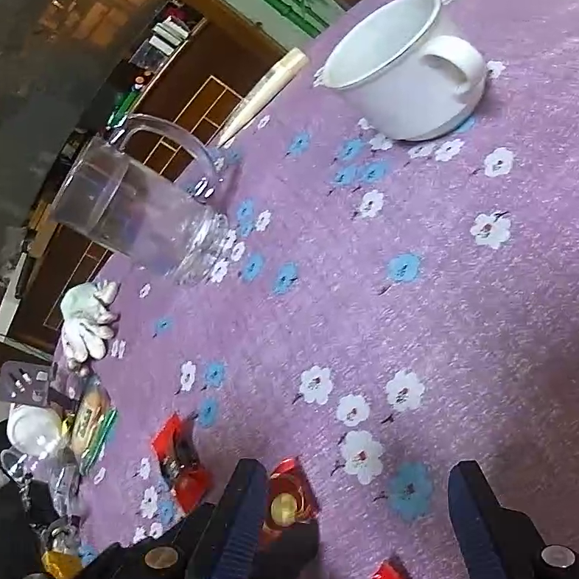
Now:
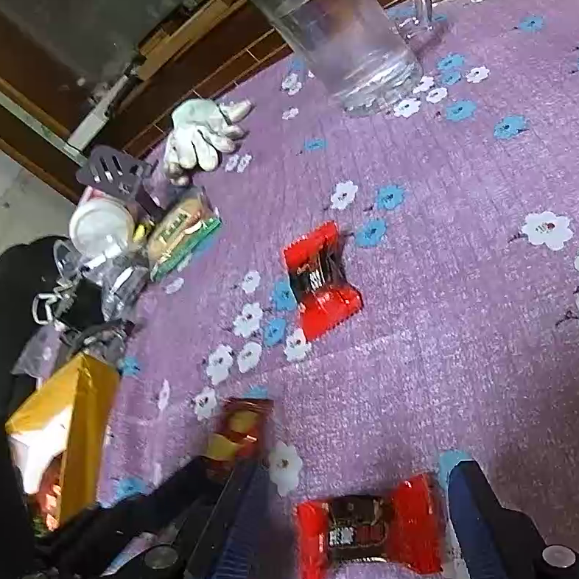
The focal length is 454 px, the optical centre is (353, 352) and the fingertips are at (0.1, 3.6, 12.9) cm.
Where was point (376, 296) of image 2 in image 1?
[218, 471]
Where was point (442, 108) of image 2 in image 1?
[241, 267]
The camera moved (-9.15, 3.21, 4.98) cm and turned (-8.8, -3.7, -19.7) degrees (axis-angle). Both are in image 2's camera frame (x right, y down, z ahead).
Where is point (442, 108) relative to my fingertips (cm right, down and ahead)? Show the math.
In image 1: (241, 267)
Lens distortion: too large to triangulate
Estimated depth ≈ 27.8 cm
Right of the camera ≈ 6.2 cm
Down from the camera ≈ -16.9 cm
From the fingertips = (right, down, depth) - fingertips = (6.2, -16.9, 27.8) - (0.1, 3.6, 12.9) = (6.1, -20.5, 14.9) cm
Between the fingers? no
